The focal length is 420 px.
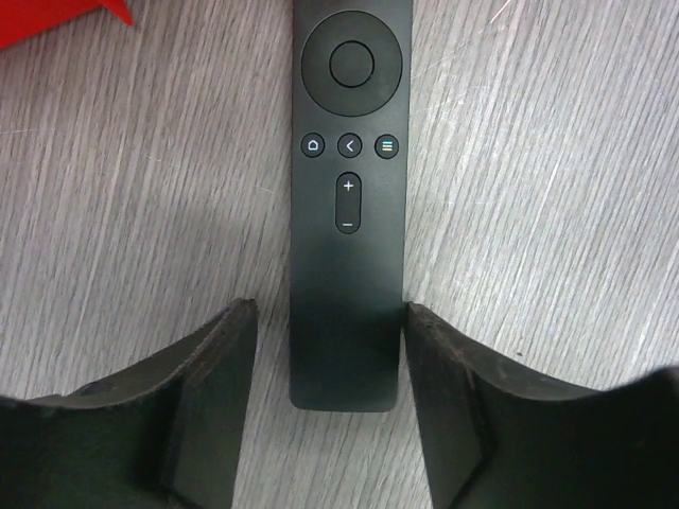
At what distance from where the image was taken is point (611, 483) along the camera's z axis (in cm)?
4.5

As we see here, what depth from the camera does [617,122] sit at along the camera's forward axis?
14.4 centimetres

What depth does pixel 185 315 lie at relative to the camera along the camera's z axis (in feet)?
0.50

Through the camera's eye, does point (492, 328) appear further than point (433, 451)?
Yes

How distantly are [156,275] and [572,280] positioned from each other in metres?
0.15

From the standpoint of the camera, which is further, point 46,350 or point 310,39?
point 46,350

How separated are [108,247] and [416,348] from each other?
11.3 centimetres

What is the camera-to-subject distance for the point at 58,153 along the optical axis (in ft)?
0.47

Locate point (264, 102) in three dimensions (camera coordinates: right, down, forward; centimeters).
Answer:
(-2.6, -5.3, 14.3)

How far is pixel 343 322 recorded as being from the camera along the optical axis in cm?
14.4

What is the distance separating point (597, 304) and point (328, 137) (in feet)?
0.38

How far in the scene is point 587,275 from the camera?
151 millimetres

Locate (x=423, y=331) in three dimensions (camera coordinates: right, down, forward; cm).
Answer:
(2.3, 2.1, 11.7)

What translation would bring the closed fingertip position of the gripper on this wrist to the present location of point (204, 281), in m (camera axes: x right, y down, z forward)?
(-0.046, -0.009, 0.001)

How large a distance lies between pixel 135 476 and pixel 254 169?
106 millimetres

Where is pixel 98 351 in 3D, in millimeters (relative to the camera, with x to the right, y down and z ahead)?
(-90, 35, 154)

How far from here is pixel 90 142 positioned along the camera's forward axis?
14.4cm

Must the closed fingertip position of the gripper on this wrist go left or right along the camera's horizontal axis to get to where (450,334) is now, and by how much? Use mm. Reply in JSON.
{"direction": "right", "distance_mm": 31}

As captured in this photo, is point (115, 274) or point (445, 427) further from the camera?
point (115, 274)

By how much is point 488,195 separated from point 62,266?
0.16m

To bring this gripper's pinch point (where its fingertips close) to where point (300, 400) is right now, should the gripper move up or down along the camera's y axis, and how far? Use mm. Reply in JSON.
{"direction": "down", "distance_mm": 33}

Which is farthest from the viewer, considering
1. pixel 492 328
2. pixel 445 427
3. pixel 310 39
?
pixel 492 328

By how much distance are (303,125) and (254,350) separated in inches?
2.98

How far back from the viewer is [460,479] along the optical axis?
85 millimetres

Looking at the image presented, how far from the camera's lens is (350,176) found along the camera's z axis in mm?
136

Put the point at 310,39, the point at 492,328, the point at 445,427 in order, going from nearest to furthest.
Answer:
the point at 445,427, the point at 310,39, the point at 492,328

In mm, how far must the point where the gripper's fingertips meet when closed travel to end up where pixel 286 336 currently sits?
20
